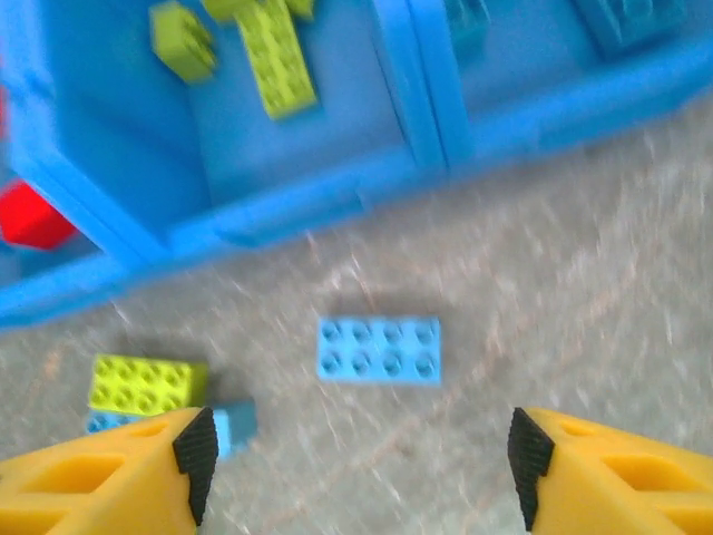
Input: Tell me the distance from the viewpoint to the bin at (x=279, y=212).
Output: Approx. 0.207 metres.
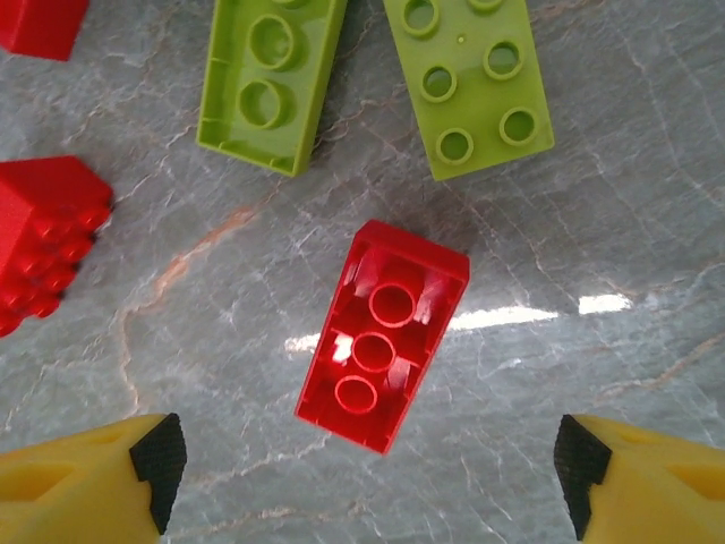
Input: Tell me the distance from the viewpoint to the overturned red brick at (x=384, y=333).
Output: Approx. 0.124 metres.
